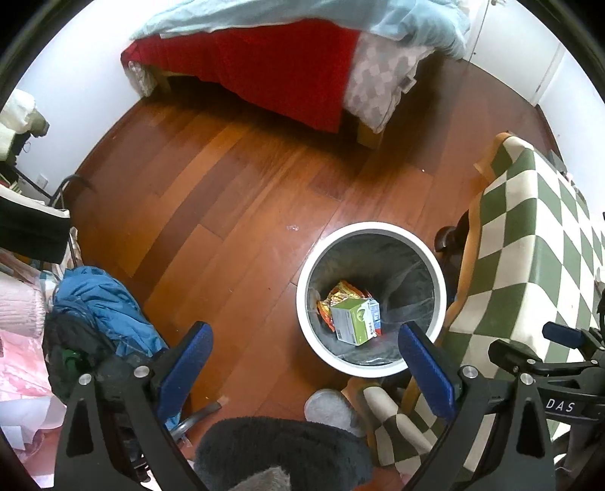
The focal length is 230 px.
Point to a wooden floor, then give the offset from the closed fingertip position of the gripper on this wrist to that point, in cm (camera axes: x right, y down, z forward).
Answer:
(234, 196), offset (-23.6, -23.2, 59.8)

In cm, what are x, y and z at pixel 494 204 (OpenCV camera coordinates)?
(36.4, -10.0, 33.0)

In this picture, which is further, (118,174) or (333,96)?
(118,174)

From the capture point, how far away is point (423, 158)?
0.751 m

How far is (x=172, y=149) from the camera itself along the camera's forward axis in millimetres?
834

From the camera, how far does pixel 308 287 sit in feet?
1.186

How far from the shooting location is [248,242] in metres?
0.676

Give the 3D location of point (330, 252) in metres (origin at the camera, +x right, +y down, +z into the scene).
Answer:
(0.043, -0.007, 0.397)

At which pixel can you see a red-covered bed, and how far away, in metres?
(272, 64), 0.549 metres

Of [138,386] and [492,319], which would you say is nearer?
[138,386]

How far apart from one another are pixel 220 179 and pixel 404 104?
2.978 ft

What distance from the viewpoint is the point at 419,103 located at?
87.2cm

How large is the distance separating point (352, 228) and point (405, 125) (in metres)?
0.767

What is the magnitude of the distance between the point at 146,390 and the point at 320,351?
28.8cm

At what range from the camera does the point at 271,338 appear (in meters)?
0.589

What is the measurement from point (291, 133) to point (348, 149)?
0.760 ft

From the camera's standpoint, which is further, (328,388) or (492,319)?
(328,388)

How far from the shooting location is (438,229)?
660 mm

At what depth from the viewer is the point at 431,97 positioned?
89.9 centimetres
